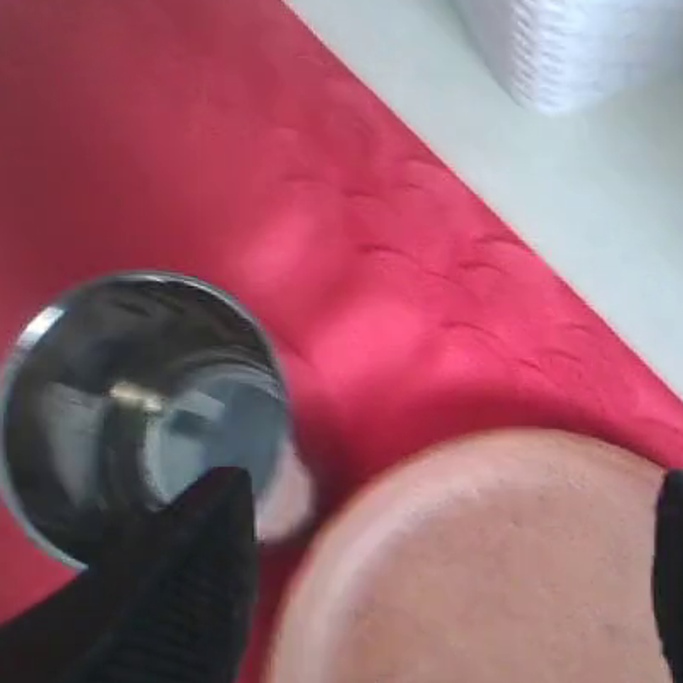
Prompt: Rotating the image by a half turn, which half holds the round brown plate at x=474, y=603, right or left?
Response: Left.

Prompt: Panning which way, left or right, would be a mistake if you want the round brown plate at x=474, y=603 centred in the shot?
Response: Left.

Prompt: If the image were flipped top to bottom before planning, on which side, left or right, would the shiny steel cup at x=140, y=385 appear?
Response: Left.

